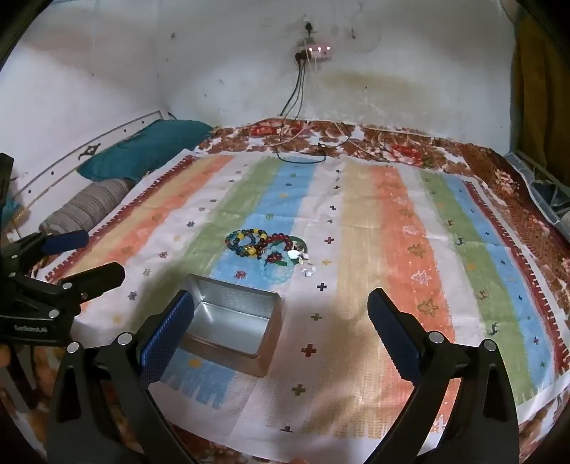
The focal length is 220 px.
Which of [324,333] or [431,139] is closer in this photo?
[324,333]

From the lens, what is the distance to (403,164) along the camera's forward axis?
73.0cm

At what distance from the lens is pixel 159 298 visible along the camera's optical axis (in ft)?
1.076

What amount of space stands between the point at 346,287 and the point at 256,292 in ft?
0.508

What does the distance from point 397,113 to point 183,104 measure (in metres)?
1.223

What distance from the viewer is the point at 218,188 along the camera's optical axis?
64.8 centimetres

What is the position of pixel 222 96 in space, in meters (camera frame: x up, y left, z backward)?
(0.766, 0.344, -1.019)

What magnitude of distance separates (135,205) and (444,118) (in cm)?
139.7

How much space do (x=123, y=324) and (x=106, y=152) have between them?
0.920 m

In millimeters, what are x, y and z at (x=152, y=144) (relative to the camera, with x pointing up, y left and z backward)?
(404, 598, -806)

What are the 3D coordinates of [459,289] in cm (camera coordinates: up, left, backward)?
(-10.5, -32.9, -30.5)

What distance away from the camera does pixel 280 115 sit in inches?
40.39

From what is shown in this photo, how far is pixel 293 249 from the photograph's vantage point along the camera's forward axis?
418 mm

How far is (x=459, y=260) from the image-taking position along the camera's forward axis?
14.14 inches

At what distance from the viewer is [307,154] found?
0.833m

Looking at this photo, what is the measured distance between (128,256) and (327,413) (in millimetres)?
496

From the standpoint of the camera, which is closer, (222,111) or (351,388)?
(351,388)

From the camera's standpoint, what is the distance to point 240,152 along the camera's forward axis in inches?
34.76

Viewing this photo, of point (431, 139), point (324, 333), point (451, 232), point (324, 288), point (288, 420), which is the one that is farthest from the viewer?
point (431, 139)

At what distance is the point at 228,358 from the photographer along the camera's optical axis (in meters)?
0.221

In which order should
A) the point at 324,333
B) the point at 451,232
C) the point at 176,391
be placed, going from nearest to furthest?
the point at 176,391 → the point at 324,333 → the point at 451,232

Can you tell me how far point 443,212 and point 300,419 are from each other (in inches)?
23.59

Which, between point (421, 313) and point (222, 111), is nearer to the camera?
point (421, 313)
